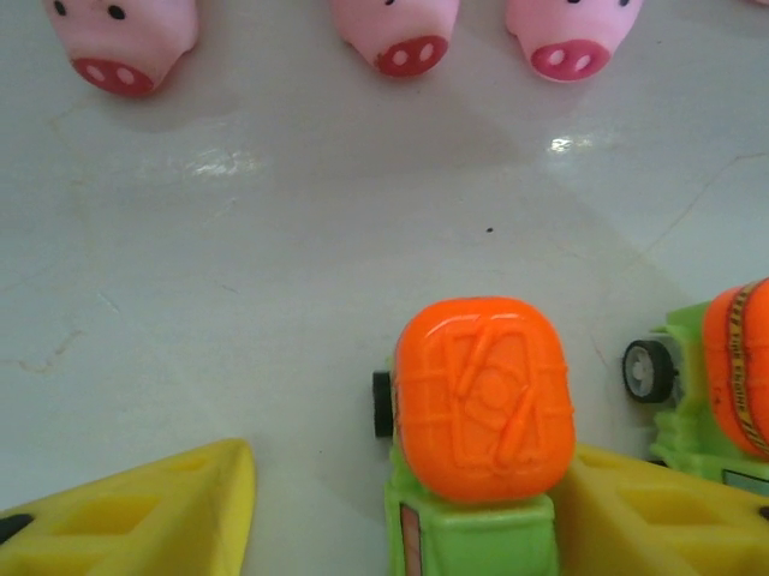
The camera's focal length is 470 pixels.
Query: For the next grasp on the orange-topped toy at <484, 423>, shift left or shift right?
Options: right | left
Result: right
